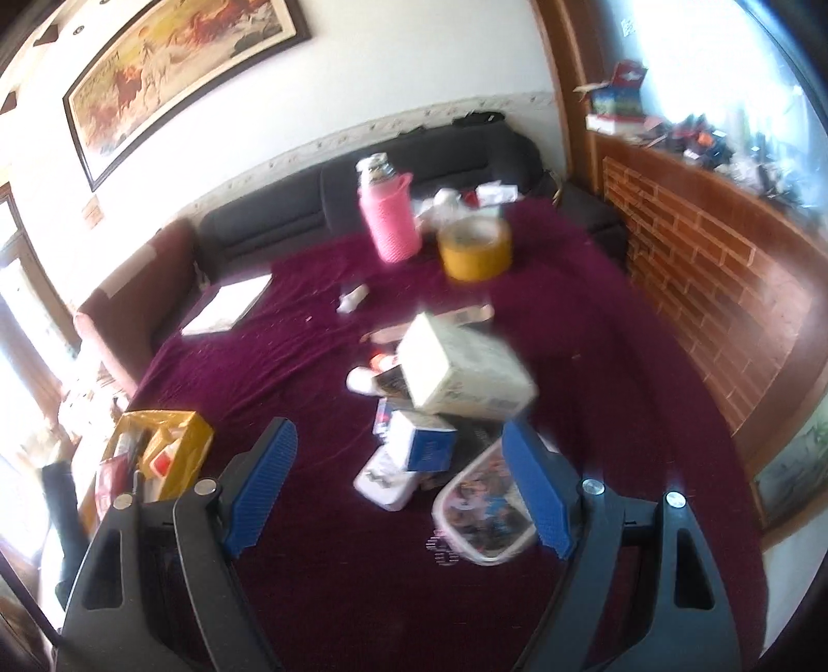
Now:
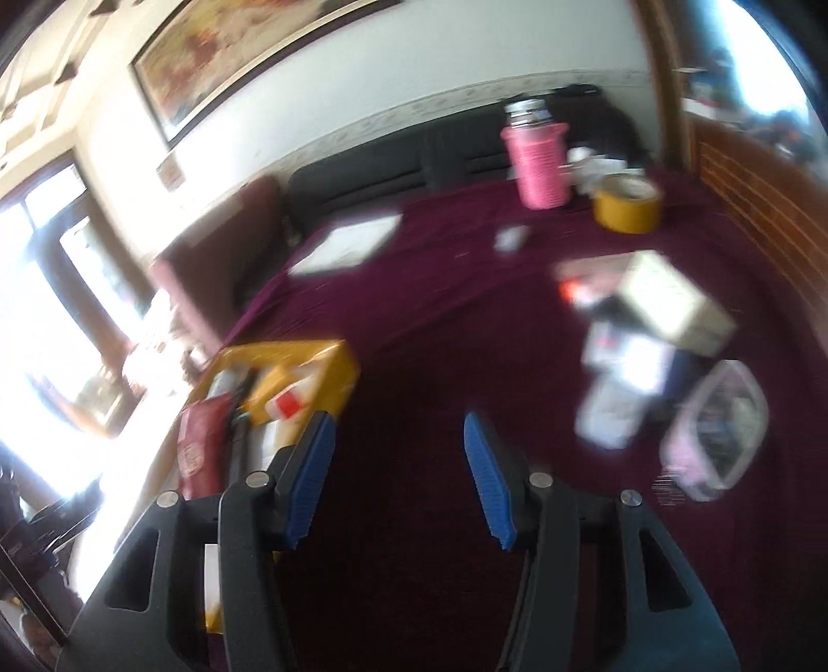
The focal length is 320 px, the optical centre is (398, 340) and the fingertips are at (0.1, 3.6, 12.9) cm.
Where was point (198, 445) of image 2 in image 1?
[107, 496]
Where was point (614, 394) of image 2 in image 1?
[381, 463]
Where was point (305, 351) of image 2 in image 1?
[175, 418]
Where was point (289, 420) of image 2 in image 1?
[163, 478]
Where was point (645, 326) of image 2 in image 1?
[410, 397]
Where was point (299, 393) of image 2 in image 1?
[170, 455]
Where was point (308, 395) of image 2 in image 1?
[174, 458]
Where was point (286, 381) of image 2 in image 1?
[164, 444]
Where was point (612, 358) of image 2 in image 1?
[384, 430]
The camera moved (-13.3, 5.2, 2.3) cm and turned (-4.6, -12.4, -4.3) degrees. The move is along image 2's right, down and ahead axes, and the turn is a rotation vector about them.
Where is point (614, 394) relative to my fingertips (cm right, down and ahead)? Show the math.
Same point in image 1: (381, 463)
Lens distortion: too large to triangulate
Depth ≈ 21.3 cm
Right of the camera ≈ 17.4 cm
Down from the camera ≈ 4.4 cm
Offset = (right, down, depth) − fingertips = (17.4, 4.4, 21.3) − (0.1, 3.6, 12.9) = (17.3, 0.8, 8.4) cm
Between the fingers? no
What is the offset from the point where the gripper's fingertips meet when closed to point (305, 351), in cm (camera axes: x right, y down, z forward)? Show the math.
Same point in image 1: (175, 418)
Lens distortion: too large to triangulate
Depth ≈ 37.2 cm
Right of the camera ≈ -11.2 cm
Down from the camera ≈ 1.3 cm
Offset = (right, down, depth) − fingertips = (-11.2, 1.3, 37.2) − (0.1, 3.6, 12.9) = (-11.3, -2.3, 24.3) cm
Between the fingers? no
